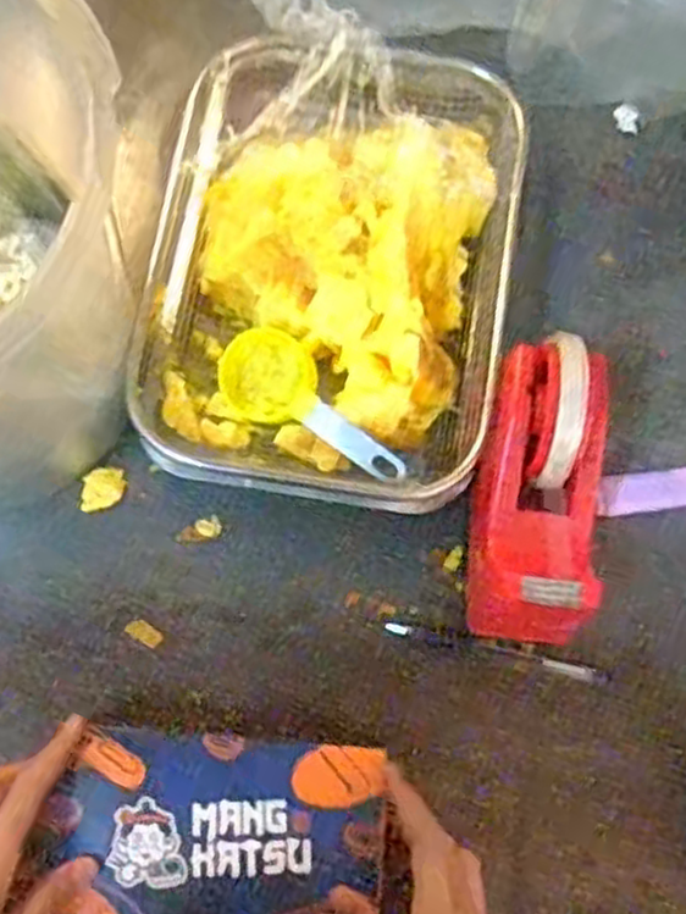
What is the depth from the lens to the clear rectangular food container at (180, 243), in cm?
56.5
